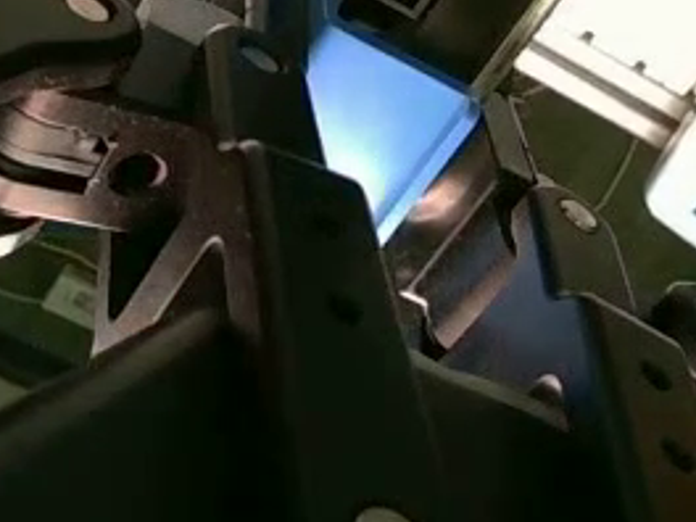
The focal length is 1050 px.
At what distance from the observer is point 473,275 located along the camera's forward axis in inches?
5.11

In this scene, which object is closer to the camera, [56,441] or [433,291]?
[56,441]

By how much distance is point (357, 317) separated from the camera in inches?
3.41

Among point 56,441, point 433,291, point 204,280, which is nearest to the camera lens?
point 56,441

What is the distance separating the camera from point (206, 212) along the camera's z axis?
99mm

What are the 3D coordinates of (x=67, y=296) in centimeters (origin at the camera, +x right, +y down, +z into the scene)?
(-48.8, 6.0, 181.6)

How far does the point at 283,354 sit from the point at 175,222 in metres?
0.040

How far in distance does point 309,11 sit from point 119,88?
3.9 cm

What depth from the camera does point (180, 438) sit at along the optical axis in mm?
76

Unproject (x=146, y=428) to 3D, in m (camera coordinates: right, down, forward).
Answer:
(-0.014, 0.012, 0.075)

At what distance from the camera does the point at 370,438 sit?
76 mm

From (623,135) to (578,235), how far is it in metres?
1.587

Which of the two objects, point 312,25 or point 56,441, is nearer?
point 56,441

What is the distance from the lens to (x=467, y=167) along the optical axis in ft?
0.449

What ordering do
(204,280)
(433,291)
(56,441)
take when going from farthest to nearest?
(433,291) > (204,280) > (56,441)

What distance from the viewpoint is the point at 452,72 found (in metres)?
0.136

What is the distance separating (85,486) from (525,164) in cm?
8.2

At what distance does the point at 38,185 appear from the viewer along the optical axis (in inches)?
4.15

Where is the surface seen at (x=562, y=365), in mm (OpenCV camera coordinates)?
(21, 10, 105)

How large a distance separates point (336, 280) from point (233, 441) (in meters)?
0.017

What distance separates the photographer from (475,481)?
0.286 ft
